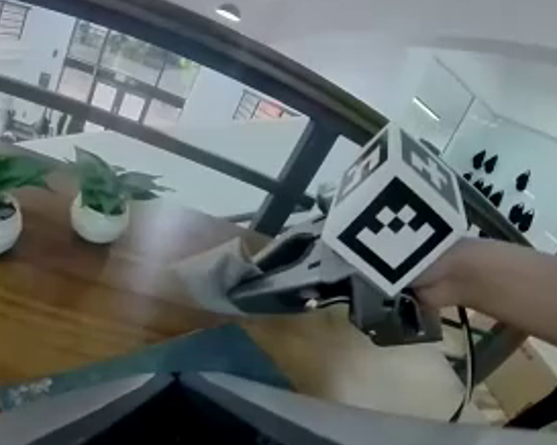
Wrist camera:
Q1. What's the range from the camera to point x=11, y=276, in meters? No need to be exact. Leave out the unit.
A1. 0.18

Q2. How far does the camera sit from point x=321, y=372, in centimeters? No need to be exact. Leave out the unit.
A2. 32

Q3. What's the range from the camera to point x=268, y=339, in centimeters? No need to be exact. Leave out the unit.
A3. 31

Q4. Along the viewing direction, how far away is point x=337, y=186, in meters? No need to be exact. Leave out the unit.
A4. 0.24

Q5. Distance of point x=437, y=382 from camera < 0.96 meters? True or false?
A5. True.

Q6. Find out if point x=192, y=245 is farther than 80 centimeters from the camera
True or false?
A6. False.

